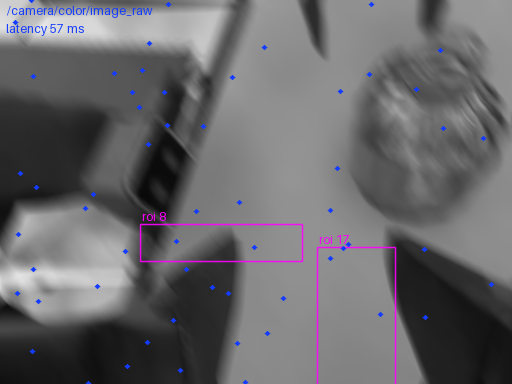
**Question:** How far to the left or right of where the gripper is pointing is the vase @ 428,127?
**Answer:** 47 mm to the right

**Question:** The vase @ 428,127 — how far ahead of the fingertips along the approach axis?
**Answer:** 40 mm

